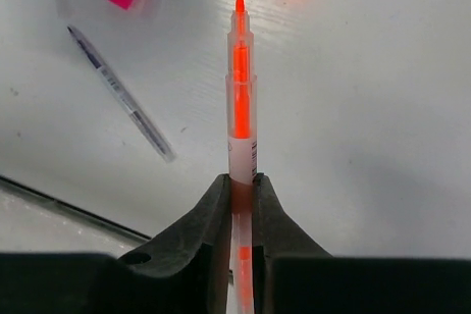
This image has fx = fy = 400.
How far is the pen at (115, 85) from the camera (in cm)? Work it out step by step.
Real span ≈ 14.7 cm
Edge pixels: (70, 25), (171, 160)
Span in the image = √((171 - 70)² + (160 - 25)²) = 169 px
Depth = focal length × real span / span in the image = 400 × 14.7 / 169 = 34.8 cm
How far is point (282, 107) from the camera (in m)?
0.336
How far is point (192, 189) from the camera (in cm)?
35.9
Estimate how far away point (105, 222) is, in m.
0.378
